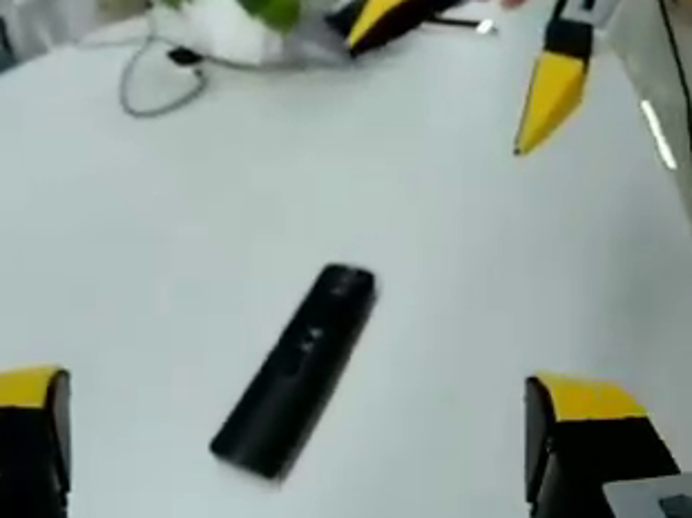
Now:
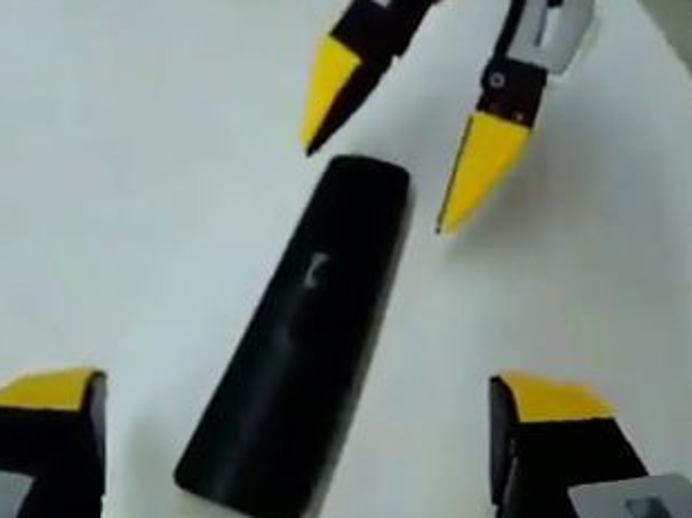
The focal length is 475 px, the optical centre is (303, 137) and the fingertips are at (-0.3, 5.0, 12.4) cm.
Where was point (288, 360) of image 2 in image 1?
[287, 388]
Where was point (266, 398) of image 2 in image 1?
[264, 404]
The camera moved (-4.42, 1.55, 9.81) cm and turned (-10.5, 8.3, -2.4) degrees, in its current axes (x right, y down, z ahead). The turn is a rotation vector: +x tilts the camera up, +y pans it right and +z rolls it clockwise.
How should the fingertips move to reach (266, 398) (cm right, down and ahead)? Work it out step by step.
Same point in image 1: (264, 404)
Lens distortion: too large to triangulate
Depth by eye: about 13.4 cm
Right of the camera: about -1.2 cm
Down from the camera: about 8.3 cm
From the fingertips = (right, down, depth) - fingertips = (-1.2, 8.3, 13.4) - (-0.3, 5.0, 12.4) = (-0.9, 3.3, 1.0) cm
Between the fingers? no
